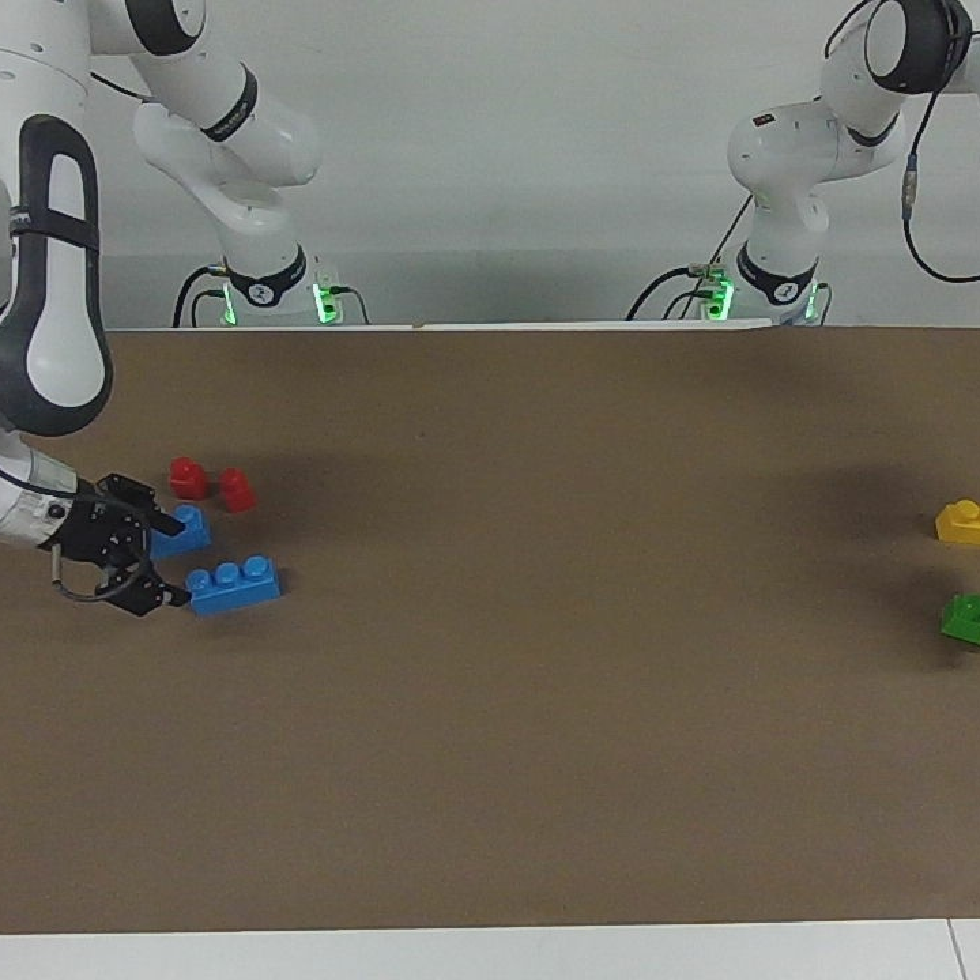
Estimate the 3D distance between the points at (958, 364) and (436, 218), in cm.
110.9
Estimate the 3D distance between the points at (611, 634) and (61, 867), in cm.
60.1
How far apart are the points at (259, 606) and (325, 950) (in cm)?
37.4
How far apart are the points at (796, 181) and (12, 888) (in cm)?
122.1
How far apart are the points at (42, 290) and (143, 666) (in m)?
0.45
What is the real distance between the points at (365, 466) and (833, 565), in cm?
60.5
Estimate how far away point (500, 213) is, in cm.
182.6
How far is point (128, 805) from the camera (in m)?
0.84
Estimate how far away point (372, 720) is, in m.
0.90
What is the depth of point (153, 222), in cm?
178.5
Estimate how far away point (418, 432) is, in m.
1.13
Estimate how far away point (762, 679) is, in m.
0.93
